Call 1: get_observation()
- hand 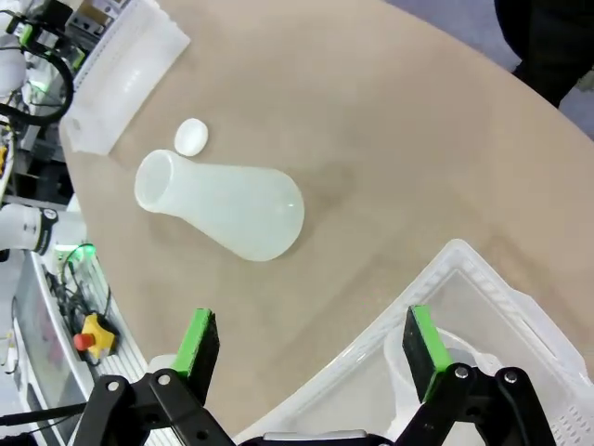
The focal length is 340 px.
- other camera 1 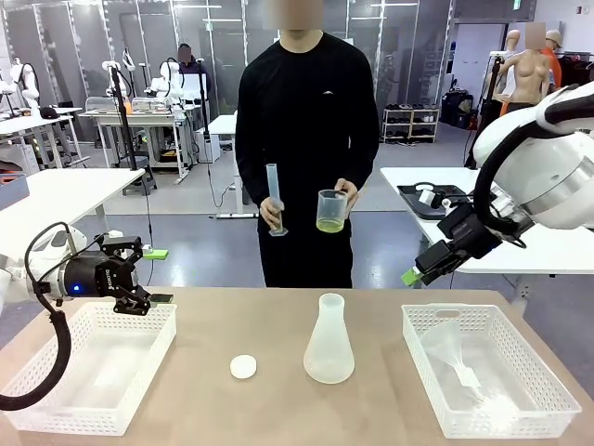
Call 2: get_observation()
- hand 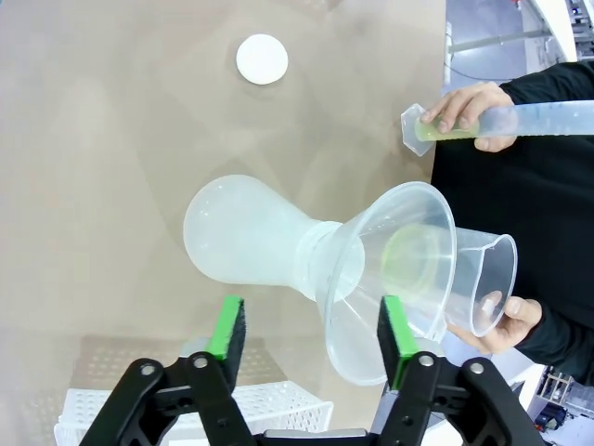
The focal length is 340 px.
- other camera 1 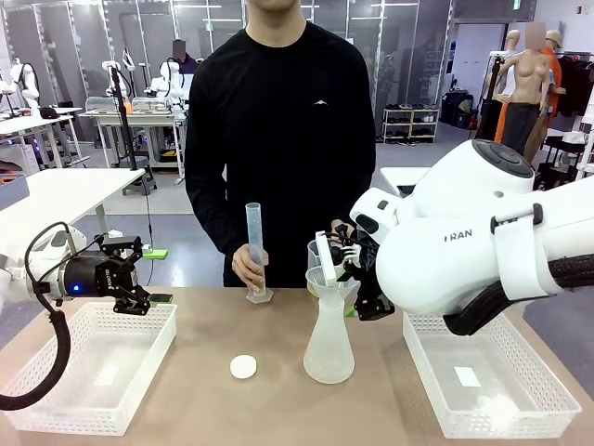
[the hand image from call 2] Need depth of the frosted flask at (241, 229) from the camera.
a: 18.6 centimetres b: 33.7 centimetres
b
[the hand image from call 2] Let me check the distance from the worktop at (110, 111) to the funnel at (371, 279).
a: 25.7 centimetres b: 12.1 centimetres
a
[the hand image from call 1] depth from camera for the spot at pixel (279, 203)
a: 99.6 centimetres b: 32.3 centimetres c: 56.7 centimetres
b
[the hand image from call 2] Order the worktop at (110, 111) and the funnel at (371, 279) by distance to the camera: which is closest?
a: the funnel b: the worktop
a
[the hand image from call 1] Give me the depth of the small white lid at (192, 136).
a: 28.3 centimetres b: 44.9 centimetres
b
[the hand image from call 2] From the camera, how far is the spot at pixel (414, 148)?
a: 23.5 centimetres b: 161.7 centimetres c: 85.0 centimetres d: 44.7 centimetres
d
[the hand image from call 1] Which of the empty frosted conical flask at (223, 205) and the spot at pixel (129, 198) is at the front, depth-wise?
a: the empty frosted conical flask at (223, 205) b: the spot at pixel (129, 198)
a
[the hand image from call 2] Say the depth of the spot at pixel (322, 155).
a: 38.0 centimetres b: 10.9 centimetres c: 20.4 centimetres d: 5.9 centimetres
a
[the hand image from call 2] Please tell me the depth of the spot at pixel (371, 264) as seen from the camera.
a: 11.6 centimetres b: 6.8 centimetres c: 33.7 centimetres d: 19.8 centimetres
d
